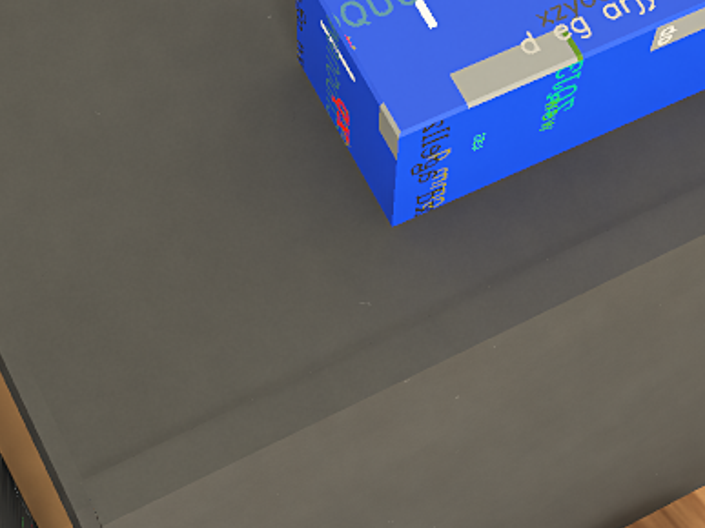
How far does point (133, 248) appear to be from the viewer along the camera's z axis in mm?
372

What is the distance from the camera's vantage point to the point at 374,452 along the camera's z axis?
15.42 inches

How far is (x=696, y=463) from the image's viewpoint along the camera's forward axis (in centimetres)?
57.5

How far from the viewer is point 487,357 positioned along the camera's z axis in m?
0.374

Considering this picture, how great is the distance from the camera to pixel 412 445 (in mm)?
401

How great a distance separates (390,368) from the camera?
1.183 ft

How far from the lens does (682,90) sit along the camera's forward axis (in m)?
0.384

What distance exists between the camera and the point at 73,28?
0.395m
